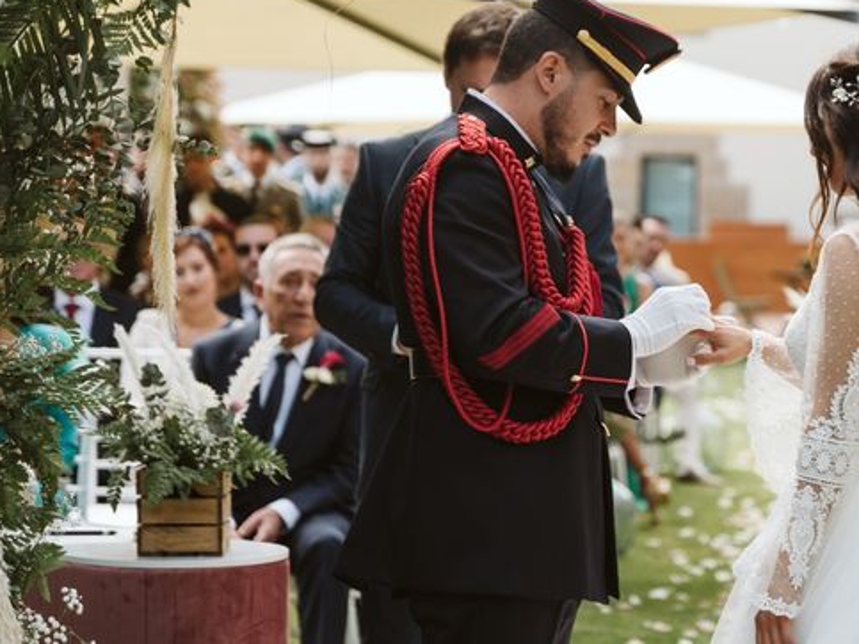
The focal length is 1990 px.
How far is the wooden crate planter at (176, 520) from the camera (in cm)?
476.2
